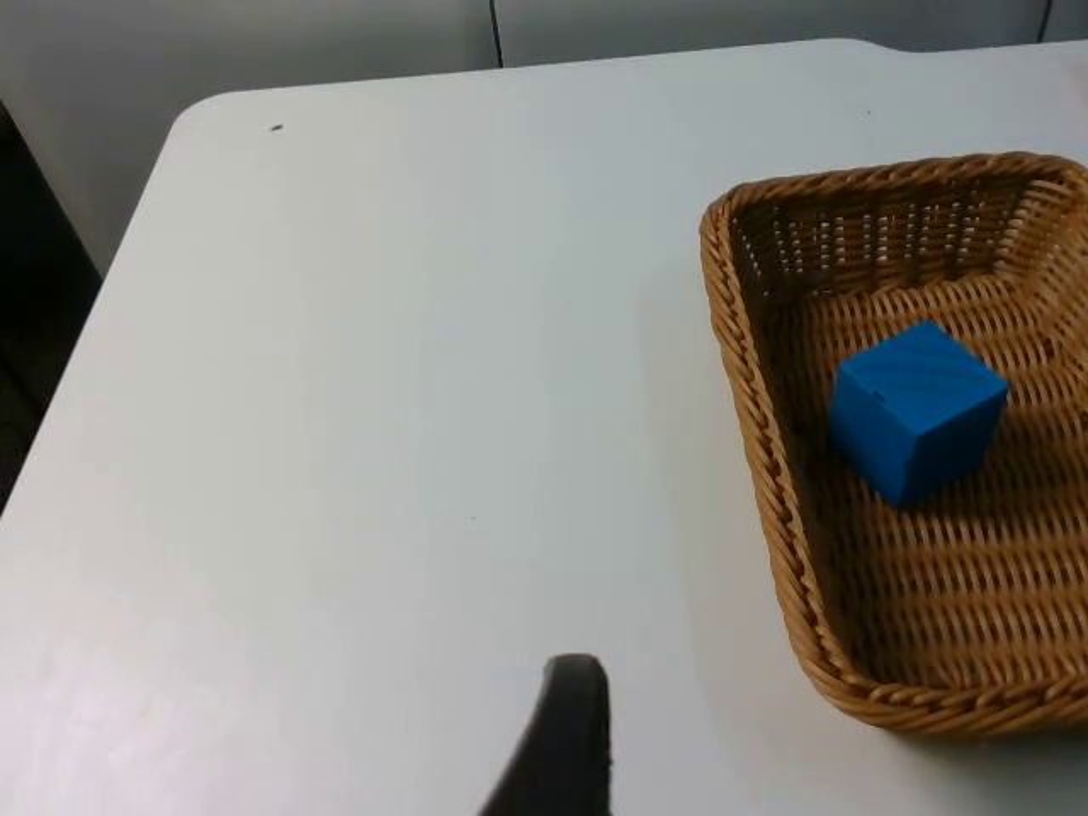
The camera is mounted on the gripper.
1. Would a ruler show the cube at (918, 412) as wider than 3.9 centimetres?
yes
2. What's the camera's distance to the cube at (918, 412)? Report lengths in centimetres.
I'd estimate 43.3 centimetres.
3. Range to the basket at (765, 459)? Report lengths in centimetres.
Depth: 42.4 centimetres.
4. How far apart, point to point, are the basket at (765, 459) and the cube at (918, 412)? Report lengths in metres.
About 0.068 metres apart.
